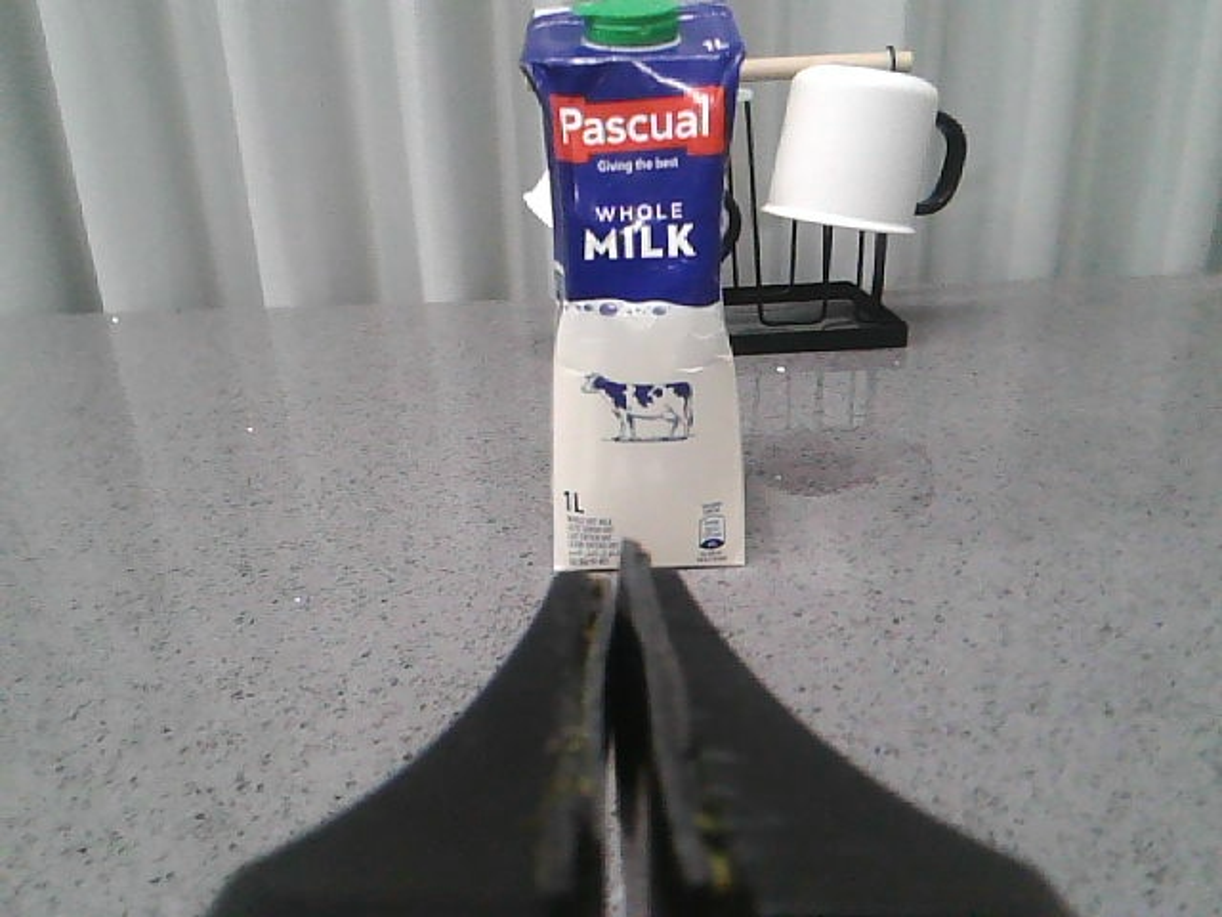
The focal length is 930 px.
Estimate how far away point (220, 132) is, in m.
0.738
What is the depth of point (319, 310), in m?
0.772
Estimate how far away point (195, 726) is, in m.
0.289
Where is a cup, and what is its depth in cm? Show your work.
Position in the image: (854, 134)
Endpoints: (857, 227), (883, 71)
Apparent size = sqrt((883 - 857)^2 + (227 - 71)^2) = 158 px
Physical size ≈ 8.7 cm
Depth = focal length * physical size / apparent size = 930 * 8.7 / 158 = 51.2 cm
